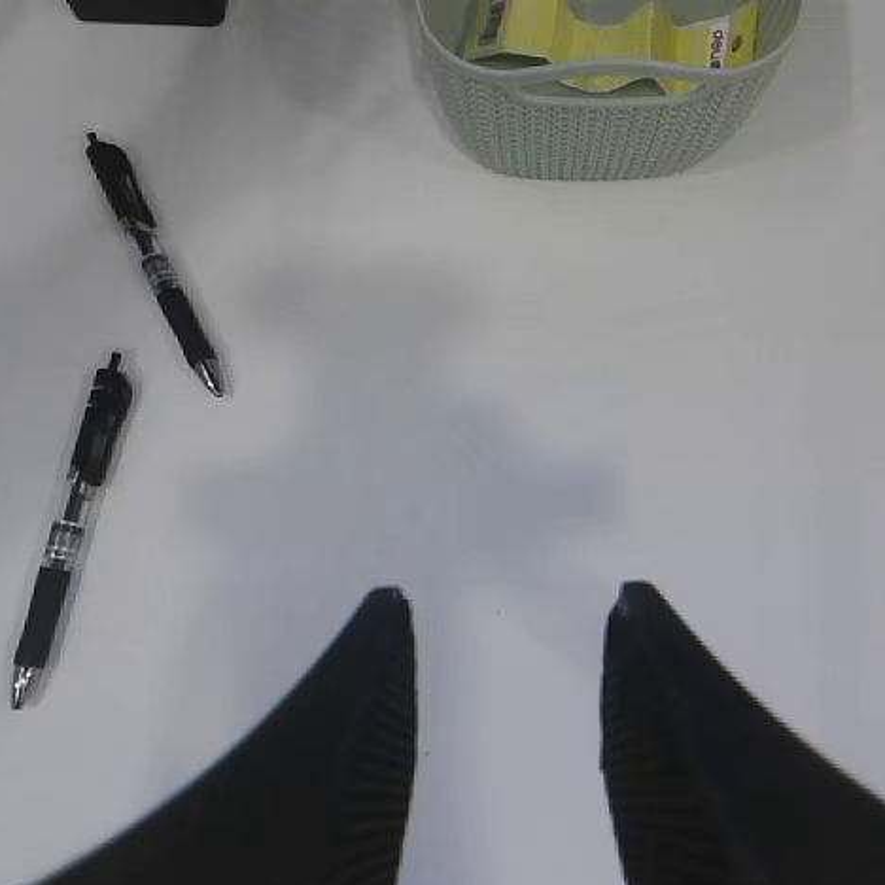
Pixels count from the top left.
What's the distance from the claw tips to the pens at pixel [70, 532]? 311 millimeters
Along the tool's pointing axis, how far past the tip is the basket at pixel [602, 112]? 278 millimeters
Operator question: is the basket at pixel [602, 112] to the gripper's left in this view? no
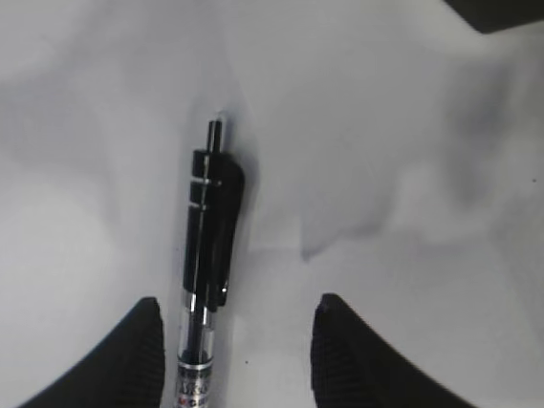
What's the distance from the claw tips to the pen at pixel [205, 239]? 25 millimeters
